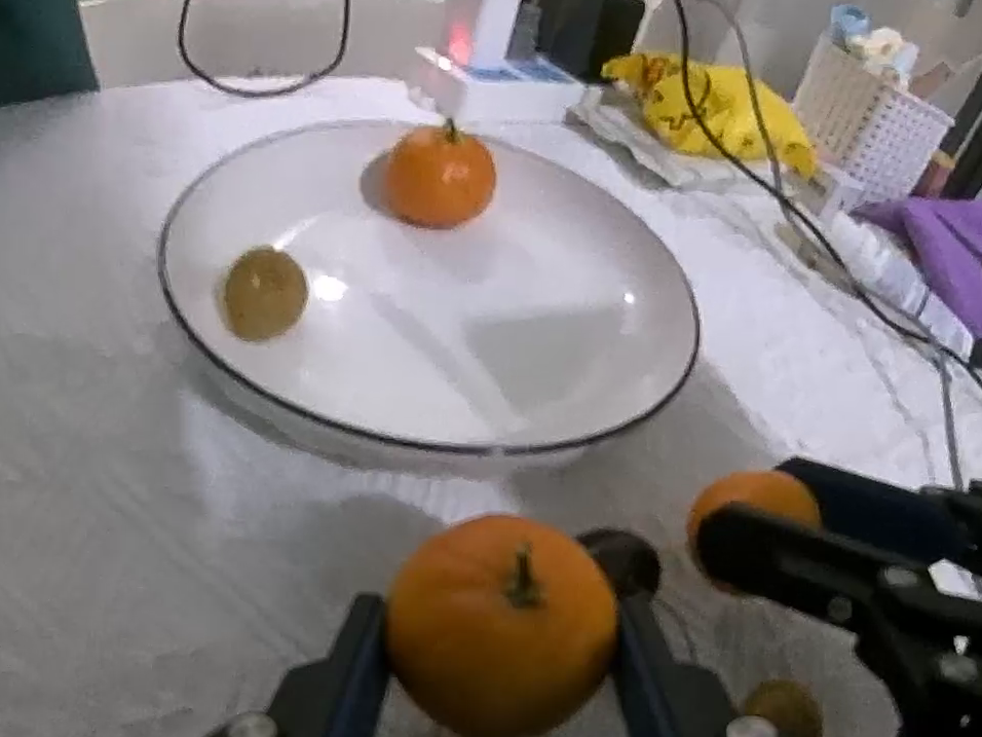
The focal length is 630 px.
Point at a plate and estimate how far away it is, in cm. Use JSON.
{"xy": [537, 329], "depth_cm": 21.2}
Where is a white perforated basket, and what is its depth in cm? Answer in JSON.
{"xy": [873, 130], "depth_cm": 35.0}
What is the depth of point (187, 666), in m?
0.12
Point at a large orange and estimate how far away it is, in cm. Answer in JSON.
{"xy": [502, 612], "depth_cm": 10.0}
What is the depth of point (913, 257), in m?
0.34
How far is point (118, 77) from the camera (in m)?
1.25
